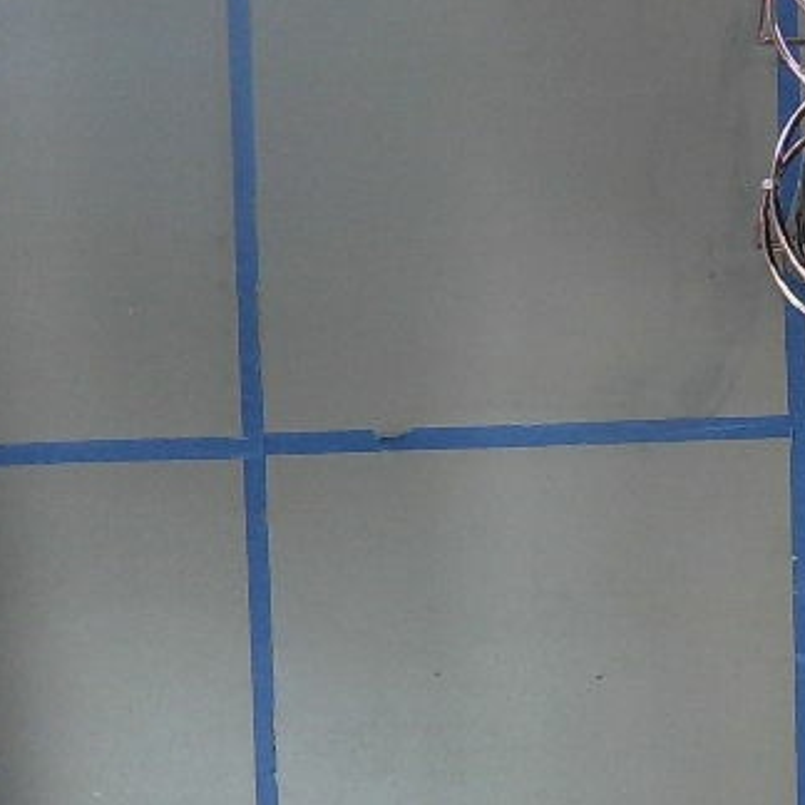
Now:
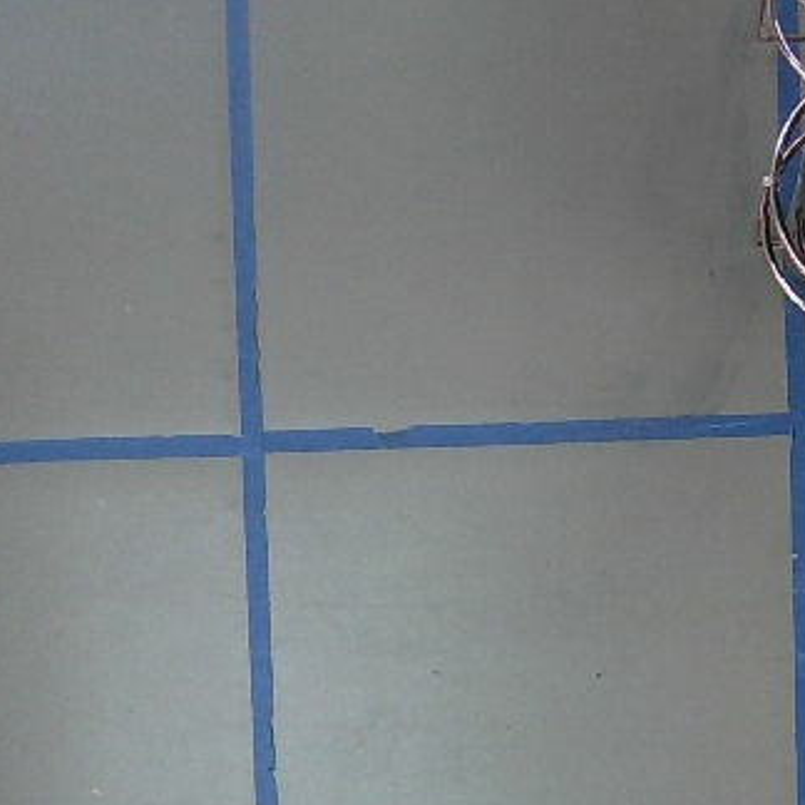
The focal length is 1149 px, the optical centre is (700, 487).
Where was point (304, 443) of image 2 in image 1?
[305, 445]
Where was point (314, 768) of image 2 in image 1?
[315, 770]
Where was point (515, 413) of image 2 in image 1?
[516, 416]
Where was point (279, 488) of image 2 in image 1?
[280, 490]
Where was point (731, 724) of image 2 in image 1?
[731, 726]
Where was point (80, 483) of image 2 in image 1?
[82, 485]
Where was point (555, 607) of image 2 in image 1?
[555, 609]
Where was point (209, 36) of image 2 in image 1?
[211, 39]
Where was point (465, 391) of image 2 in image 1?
[466, 393]
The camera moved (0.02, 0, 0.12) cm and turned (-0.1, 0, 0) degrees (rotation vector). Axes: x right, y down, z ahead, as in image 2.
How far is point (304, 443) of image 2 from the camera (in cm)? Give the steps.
Match in image 1: (305, 445)
Lens distortion: small
Corrected for the turn = (305, 445) rotated by (0.1, 0, 0) degrees = (305, 443)
Disparity in x = 305 − 304 = 1 px, too small to triangulate
Estimated depth ≈ 51.2 cm
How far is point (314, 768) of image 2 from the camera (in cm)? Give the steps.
Match in image 1: (315, 770)
Lens distortion: small
Corrected for the turn = (315, 770) rotated by (0.1, 0, 0) degrees = (315, 768)
Disparity in x = 315 − 314 = 1 px, too small to triangulate
Estimated depth ≈ 51.8 cm
